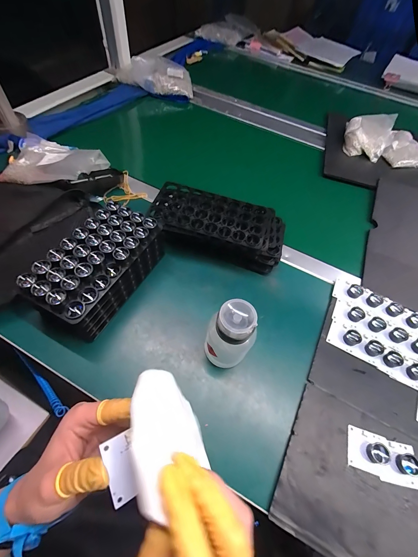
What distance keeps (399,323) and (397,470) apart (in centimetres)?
21.3

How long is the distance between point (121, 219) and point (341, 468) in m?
0.440

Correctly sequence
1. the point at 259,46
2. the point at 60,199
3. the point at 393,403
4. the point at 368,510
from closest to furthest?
the point at 368,510
the point at 393,403
the point at 60,199
the point at 259,46

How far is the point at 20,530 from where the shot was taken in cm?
21.4

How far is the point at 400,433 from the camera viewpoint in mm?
332

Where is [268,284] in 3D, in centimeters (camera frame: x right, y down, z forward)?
(10.6, 1.1, 44.8)

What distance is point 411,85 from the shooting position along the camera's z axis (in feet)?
3.205

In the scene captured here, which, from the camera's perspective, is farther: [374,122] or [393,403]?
[374,122]

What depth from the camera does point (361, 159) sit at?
685 millimetres

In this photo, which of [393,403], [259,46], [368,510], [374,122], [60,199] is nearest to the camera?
[368,510]

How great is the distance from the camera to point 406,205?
58.8 centimetres

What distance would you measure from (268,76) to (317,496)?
1384 millimetres

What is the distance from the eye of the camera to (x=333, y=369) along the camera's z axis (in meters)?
0.371

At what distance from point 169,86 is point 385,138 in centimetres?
63.4

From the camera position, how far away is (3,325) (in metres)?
0.370

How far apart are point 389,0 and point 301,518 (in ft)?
8.566

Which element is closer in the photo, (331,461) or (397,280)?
(331,461)

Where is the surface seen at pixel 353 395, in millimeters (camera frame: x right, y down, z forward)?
(200, 162, 352)

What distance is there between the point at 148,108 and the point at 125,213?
1.891ft

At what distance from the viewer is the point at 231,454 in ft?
1.016

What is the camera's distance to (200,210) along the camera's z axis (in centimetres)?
43.5

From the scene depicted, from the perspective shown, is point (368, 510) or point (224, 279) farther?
point (224, 279)

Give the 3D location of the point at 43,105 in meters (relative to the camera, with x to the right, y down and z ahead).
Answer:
(-0.448, -0.468, 0.688)
